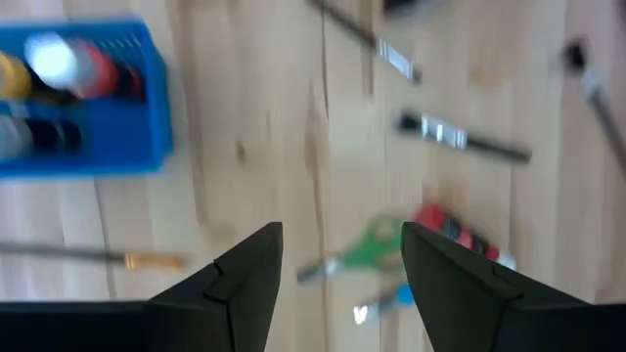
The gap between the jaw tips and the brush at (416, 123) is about 21 centimetres.
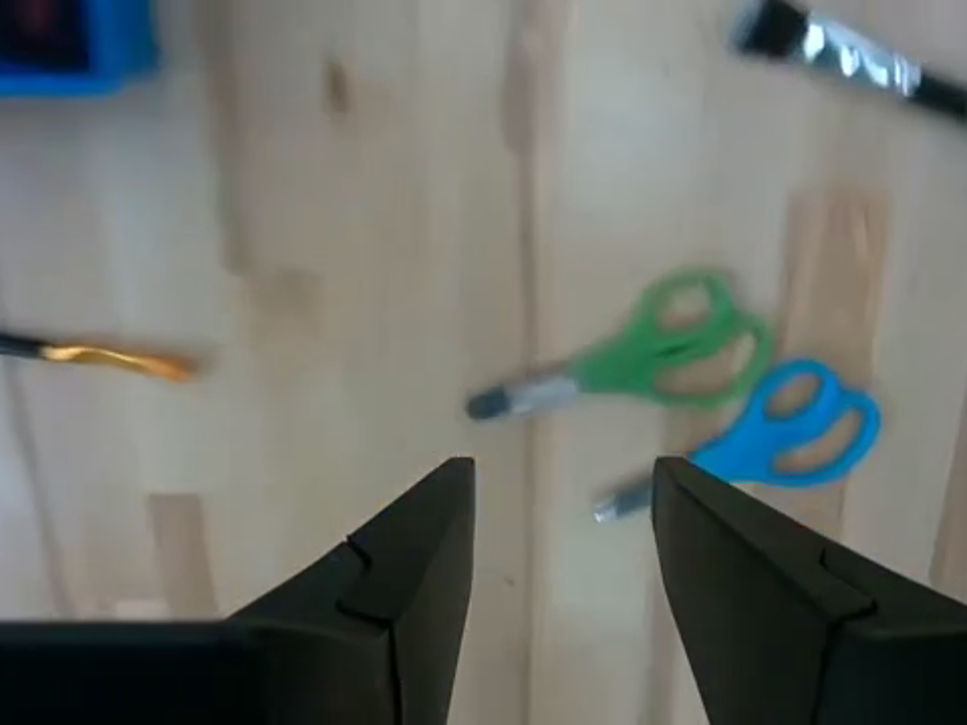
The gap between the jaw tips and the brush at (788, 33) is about 20 centimetres.
